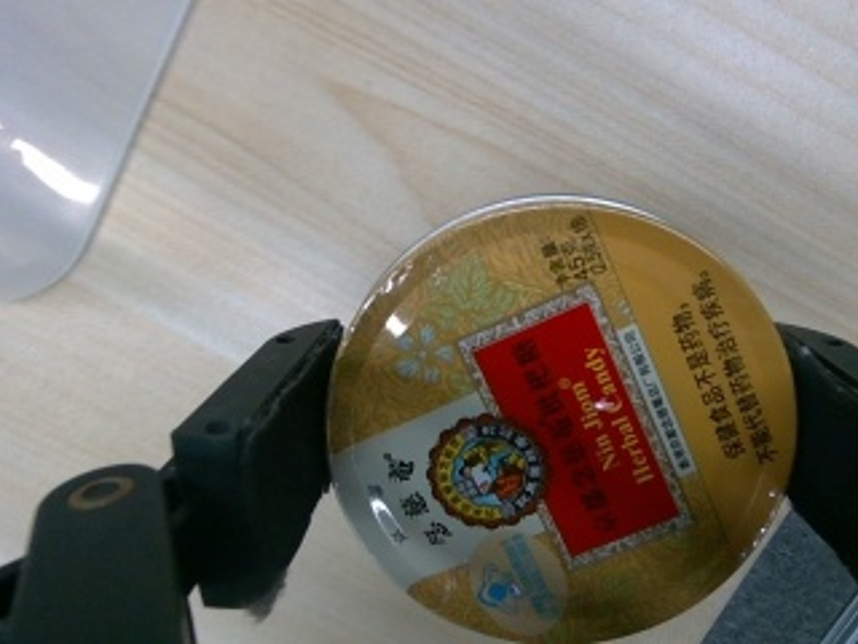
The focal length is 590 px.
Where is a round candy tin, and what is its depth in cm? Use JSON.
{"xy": [561, 419], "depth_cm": 7.4}
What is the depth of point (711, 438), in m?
0.074
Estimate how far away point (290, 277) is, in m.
0.140
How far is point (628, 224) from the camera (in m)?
0.069
